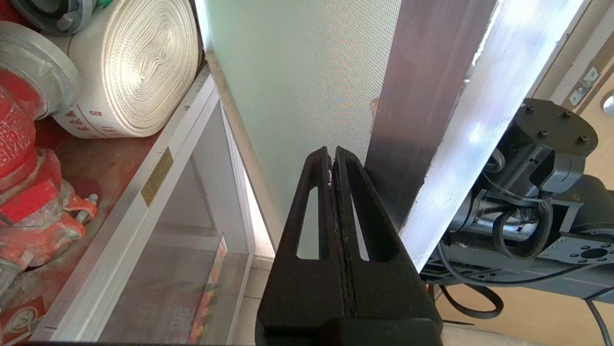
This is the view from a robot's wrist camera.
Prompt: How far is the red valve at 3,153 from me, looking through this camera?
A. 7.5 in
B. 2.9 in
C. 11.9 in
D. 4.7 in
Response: C

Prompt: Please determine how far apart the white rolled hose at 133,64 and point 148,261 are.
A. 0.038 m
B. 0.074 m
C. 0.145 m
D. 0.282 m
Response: D

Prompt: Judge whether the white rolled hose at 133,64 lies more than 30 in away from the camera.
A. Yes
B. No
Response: B

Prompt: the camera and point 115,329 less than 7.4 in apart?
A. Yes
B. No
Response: B

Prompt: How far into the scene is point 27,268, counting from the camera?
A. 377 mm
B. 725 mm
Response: A

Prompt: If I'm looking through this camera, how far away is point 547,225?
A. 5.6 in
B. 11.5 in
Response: B

